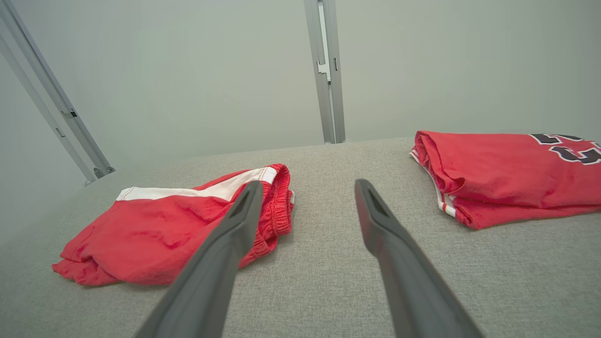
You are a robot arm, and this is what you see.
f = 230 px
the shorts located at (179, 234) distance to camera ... 28.2 cm
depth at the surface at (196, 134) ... 87.9 cm
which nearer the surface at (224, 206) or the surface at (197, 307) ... the surface at (197, 307)
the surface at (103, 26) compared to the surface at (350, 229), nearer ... the surface at (350, 229)
